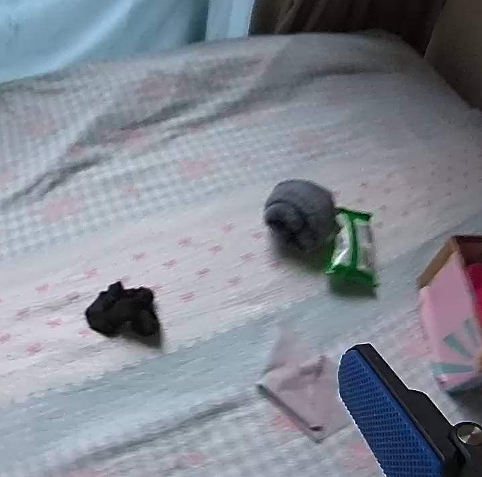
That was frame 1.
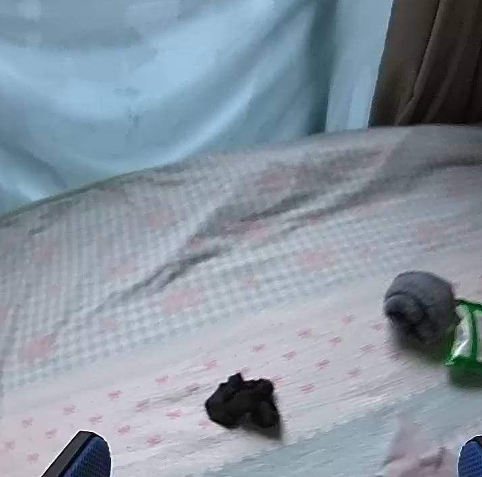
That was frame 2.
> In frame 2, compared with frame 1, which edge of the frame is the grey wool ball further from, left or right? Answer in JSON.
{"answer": "left"}
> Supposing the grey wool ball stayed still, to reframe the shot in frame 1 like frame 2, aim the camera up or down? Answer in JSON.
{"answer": "up"}
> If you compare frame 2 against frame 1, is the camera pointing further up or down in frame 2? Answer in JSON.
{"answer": "up"}
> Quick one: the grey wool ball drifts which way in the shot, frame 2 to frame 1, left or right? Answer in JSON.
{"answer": "left"}
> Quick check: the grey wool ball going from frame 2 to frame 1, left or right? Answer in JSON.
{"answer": "left"}
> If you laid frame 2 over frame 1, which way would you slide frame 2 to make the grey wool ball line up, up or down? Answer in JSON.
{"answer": "up"}
